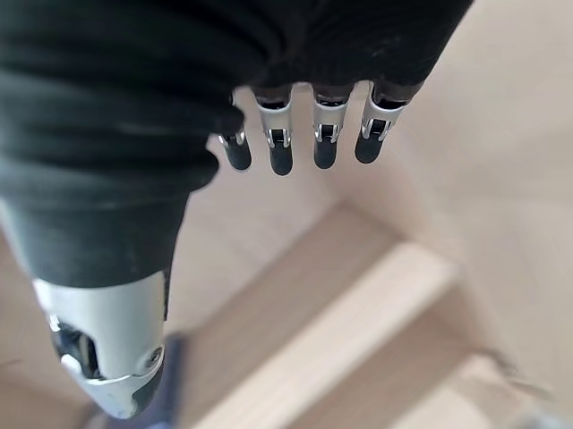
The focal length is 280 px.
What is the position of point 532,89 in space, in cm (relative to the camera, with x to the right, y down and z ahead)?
(13.5, -7.2, 14.5)

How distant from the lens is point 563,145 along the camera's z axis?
15.3 centimetres

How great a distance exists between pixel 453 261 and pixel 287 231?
35.3 cm

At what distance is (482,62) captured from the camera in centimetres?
15.4

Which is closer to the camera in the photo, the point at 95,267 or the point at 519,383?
the point at 95,267

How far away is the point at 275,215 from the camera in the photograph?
0.616m

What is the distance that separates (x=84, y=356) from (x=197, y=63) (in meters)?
0.088

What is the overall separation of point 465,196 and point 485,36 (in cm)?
13.3

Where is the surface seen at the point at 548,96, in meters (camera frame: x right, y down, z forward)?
(0.141, -0.067, 0.141)

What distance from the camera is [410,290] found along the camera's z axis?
36.1 centimetres

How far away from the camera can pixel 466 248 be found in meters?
0.295

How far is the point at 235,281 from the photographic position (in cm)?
65.6

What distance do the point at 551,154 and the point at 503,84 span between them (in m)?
0.051

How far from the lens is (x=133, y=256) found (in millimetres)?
65

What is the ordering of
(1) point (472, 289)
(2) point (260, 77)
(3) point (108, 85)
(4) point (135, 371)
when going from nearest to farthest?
1. (3) point (108, 85)
2. (2) point (260, 77)
3. (4) point (135, 371)
4. (1) point (472, 289)

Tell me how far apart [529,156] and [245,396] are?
1.409ft

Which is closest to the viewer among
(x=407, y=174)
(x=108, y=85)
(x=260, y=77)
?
(x=108, y=85)

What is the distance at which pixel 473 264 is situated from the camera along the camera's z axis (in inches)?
12.12

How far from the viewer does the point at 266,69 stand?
0.225 feet

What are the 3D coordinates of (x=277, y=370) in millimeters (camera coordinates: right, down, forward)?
(6, 210, 411)

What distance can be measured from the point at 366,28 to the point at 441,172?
217 millimetres

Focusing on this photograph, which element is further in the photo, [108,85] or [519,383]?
[519,383]

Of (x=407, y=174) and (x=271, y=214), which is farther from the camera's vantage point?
(x=271, y=214)
